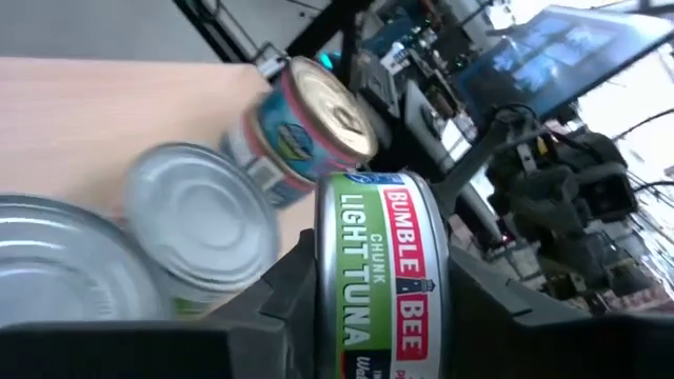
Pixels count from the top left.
Q: Tell me the distance between the green tuna can at (x=383, y=276) and the surface at (x=377, y=96). Answer in a sentence.
A: The segment joining the green tuna can at (x=383, y=276) and the surface at (x=377, y=96) has a length of 35.4 in.
Q: Is it the green tuna can at (x=383, y=276) or the surface at (x=122, y=176) that's closer to the camera? Answer in a sentence.
A: Between the green tuna can at (x=383, y=276) and the surface at (x=122, y=176), the lens is nearest to the green tuna can at (x=383, y=276).
Q: What's the range from the camera to the surface at (x=13, y=105)? Answer in a sentence.
A: Measured from the camera, the surface at (x=13, y=105) is 6.3 in away.
Q: Do you think the surface at (x=382, y=248) or the surface at (x=42, y=42) is closer to the camera? Answer in a sentence.
A: Comparing the surface at (x=382, y=248) with the surface at (x=42, y=42), the nearer to the camera is the surface at (x=382, y=248).
Q: Quick one: depth of the surface at (x=185, y=38)? Answer in a sentence.
A: Relative to the camera, the surface at (x=185, y=38) sits at a depth of 75.2 in.
Q: Say the depth of the surface at (x=377, y=96). Answer in a sentence.
A: The picture puts the surface at (x=377, y=96) at a depth of 36.9 in.
Q: camera to the surface at (x=343, y=166) distance pls
Answer in a sentence.
A: From the lens, the surface at (x=343, y=166) is about 9.7 in away.
